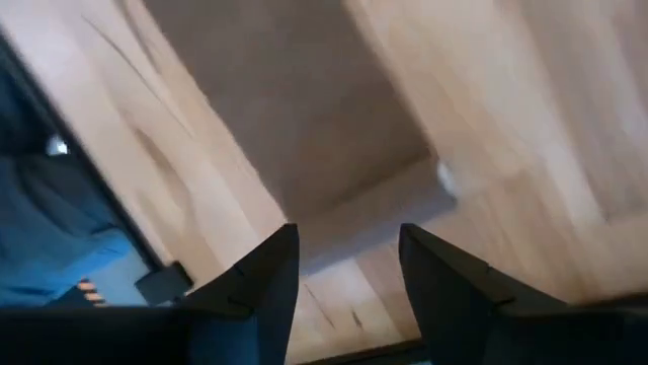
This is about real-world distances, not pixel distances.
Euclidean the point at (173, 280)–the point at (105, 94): 14.9 cm
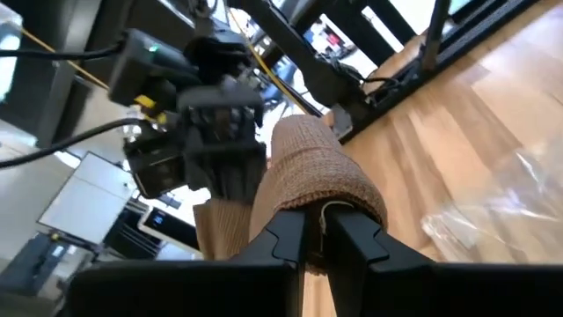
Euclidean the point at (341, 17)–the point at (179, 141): 78.4 cm
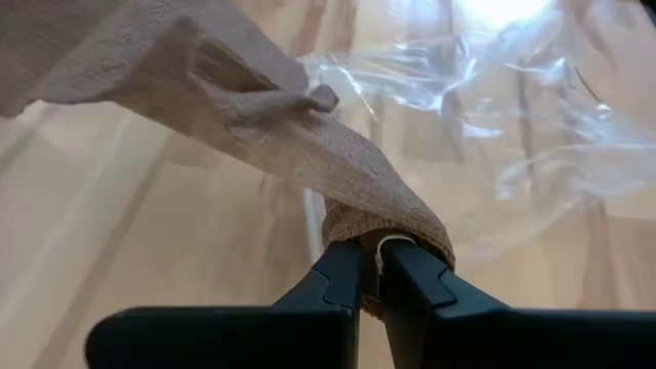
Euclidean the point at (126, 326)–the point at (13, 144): 33.0 cm
